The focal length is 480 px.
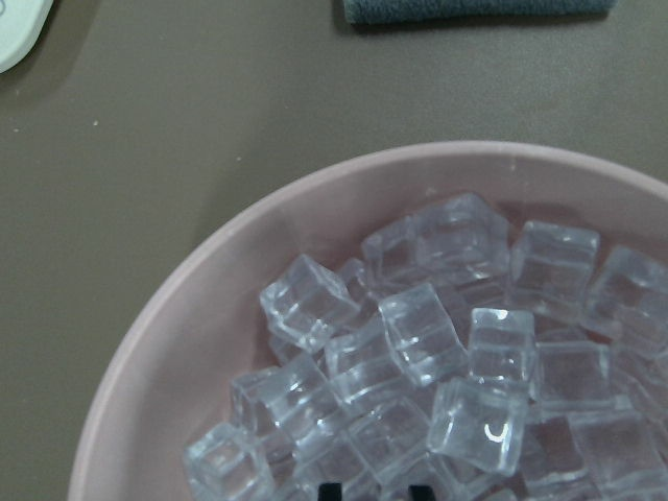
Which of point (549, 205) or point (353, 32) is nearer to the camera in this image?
point (549, 205)

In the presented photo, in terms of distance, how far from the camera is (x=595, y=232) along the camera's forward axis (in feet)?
0.470

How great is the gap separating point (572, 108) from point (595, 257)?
9.8 cm

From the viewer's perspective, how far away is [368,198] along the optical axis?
0.138 metres

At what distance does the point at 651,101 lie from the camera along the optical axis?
0.698ft

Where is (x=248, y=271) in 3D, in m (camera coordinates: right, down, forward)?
(-0.027, 0.007, 0.150)

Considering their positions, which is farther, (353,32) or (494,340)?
(353,32)

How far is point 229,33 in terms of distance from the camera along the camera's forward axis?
9.26 inches

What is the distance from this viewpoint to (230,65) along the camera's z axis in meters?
0.234

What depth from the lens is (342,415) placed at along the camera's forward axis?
0.156 meters

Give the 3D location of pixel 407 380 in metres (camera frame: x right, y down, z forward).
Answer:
(0.023, 0.042, 0.155)

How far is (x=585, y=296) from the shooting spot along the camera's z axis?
0.490 feet

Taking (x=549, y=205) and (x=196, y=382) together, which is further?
(x=196, y=382)

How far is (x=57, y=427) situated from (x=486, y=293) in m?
0.203

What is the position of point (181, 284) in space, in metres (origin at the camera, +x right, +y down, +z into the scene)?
(-0.042, 0.010, 0.132)

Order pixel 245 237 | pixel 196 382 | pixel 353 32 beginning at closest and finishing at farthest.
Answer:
pixel 245 237 → pixel 196 382 → pixel 353 32

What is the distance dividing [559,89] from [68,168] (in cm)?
23.5

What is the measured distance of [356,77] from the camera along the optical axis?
227 millimetres

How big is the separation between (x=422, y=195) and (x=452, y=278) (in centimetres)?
3.1

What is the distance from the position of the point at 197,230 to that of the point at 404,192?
12.3 centimetres

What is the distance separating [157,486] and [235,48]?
7.53 inches

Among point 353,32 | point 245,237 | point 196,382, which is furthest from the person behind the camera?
point 353,32

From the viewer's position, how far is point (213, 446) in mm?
160
